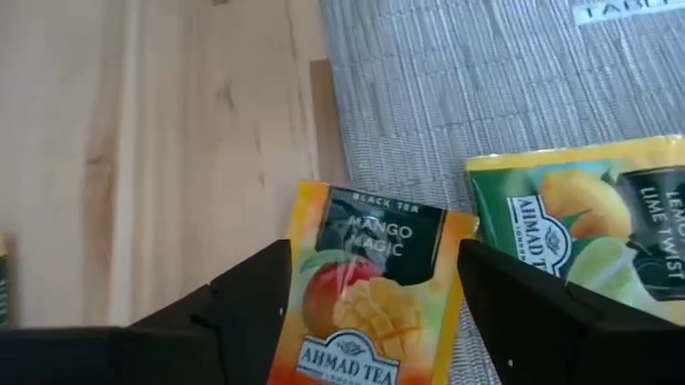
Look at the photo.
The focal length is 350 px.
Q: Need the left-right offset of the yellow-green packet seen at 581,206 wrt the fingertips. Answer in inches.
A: Right: 2.5 in
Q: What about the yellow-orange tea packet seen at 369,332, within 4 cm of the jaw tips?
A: Yes
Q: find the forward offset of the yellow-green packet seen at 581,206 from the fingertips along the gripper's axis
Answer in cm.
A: 0.7 cm
